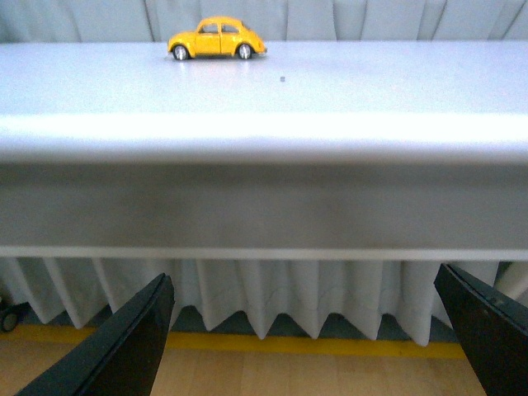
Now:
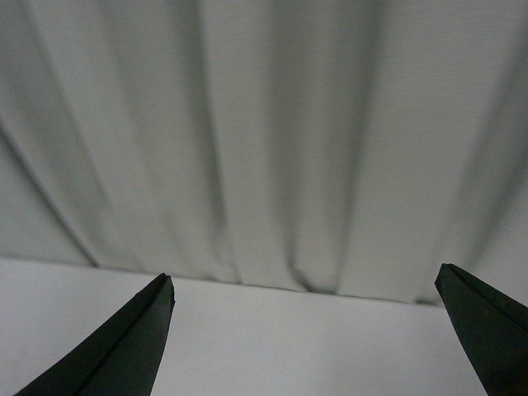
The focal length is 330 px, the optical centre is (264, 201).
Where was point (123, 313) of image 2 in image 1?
on the gripper
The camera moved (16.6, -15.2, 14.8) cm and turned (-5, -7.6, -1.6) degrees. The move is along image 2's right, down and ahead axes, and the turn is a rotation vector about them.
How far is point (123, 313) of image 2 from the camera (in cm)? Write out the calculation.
In image 1: it moves with the camera, so can't triangulate
Depth by eye ≈ 8.2 cm
